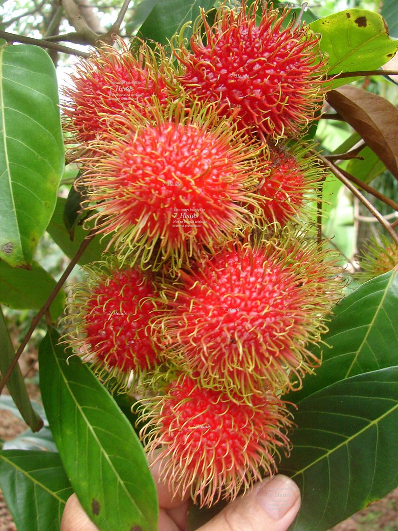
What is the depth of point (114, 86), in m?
0.187
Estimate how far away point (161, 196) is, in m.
0.164
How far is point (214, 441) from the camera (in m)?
0.176
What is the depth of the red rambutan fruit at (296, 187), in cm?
18.7
